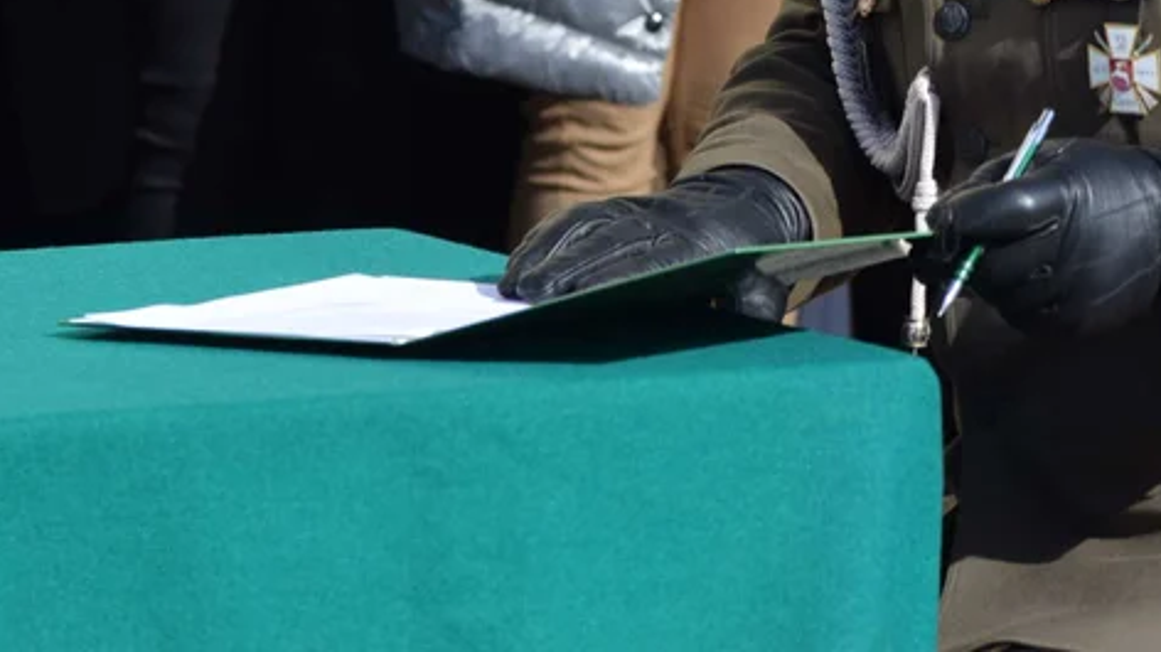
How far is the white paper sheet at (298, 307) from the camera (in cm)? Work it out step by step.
Edges: (91, 313), (531, 310)
Physical size ≈ 24.7 cm
Size in the image = √((531 − 91)² + (313 − 310)²) = 440 px
Focal length ≈ 7040 px
Depth = focal length × physical size / size in the image = 7040 × 24.7 / 440 = 395.2 cm
